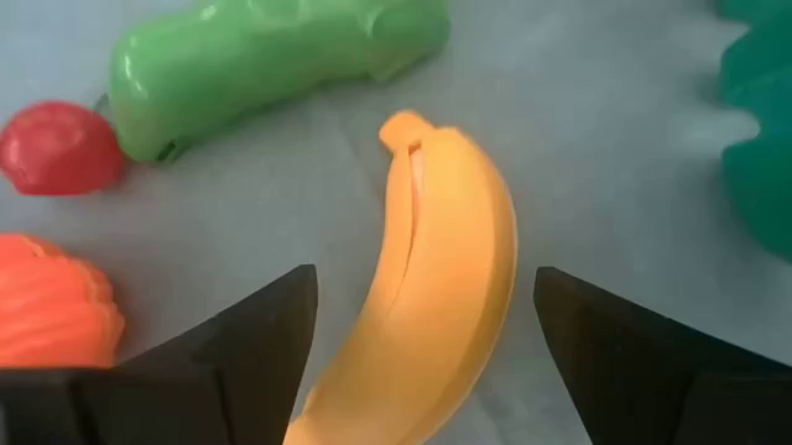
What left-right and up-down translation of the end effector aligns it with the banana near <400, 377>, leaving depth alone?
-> 10 mm left; 8 mm down
